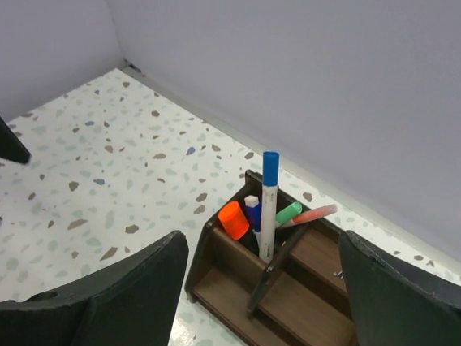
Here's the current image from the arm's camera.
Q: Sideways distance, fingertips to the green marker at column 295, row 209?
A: Right 3 cm
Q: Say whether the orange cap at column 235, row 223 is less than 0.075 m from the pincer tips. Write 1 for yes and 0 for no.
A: 0
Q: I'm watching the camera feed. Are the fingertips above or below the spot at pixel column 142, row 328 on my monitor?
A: Above
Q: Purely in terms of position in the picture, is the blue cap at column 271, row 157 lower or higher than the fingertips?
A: Higher
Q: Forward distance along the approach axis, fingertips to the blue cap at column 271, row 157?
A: Around 14 cm
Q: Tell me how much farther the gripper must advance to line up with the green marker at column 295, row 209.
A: Around 11 cm
